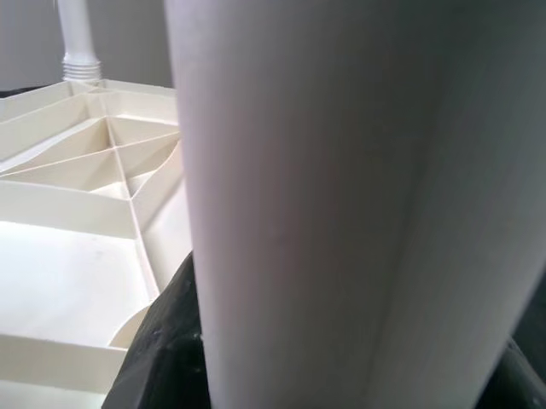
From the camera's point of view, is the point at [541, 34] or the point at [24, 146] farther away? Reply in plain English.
When the point at [24, 146] and the point at [541, 34] are compared by camera distance, the farther is the point at [24, 146].
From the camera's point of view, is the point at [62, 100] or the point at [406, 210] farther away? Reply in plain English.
When the point at [406, 210] and the point at [62, 100] are compared by camera distance, the farther is the point at [62, 100].
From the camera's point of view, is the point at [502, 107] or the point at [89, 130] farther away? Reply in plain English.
When the point at [89, 130] and the point at [502, 107] are compared by camera distance, the farther is the point at [89, 130].
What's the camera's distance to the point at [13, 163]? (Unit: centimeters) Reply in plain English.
The camera is separated from the point at [13, 163] by 26.6 centimeters.
